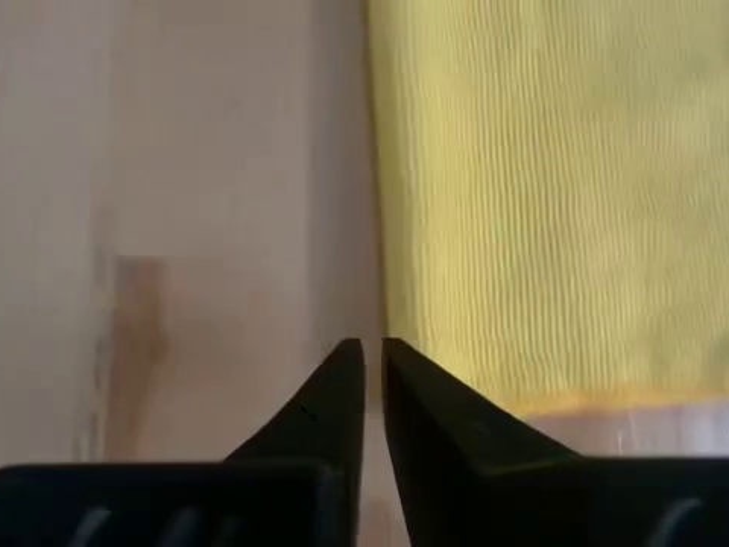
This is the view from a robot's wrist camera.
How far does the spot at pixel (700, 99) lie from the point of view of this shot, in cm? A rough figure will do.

18cm

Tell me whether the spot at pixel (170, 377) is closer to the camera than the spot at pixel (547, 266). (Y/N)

Y

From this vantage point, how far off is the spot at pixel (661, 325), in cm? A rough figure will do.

16cm

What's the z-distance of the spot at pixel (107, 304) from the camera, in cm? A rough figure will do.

12cm

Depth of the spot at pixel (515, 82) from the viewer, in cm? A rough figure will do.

16cm

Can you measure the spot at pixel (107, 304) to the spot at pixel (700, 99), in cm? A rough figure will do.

20cm

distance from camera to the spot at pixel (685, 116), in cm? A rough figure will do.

17cm

